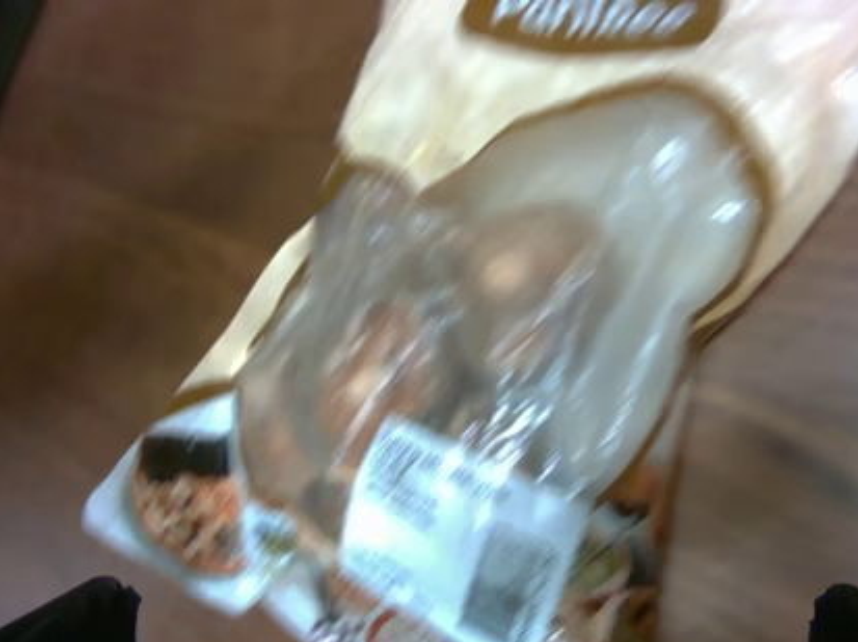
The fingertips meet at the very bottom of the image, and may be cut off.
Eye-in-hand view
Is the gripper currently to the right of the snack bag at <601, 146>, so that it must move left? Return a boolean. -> false
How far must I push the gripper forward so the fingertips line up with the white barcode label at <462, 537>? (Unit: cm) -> 4.0 centimetres
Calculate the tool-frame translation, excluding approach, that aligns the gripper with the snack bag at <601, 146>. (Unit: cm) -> 2.5 centimetres right, 5.4 centimetres up
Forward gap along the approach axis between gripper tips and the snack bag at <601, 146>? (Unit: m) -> 0.093 metres
